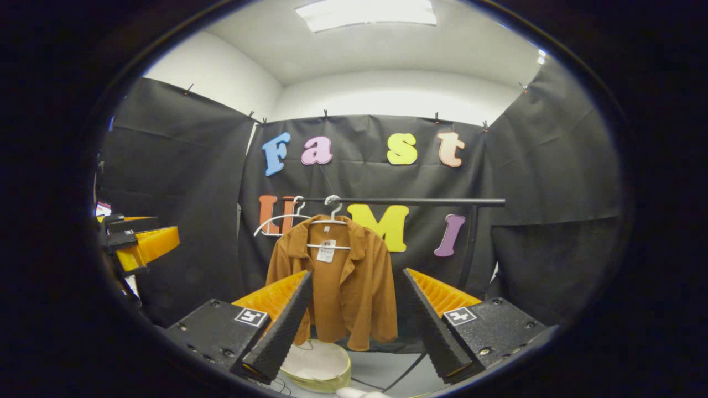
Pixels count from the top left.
Input: Depth to pixel (313, 220), please.
A: 59.9cm B: 124.6cm C: 179.6cm D: 86.4cm
Output: A
Input: What depth does the camera see pixel (303, 181) at?
A: 221.3cm B: 110.4cm
Output: B
Input: What distance is pixel (360, 157) from the camera at?
A: 60.0cm B: 109.7cm
Output: B
Input: Does pixel (387, 236) appear closer to the camera than pixel (428, 107) in this picture?
A: No B: Yes
Output: B
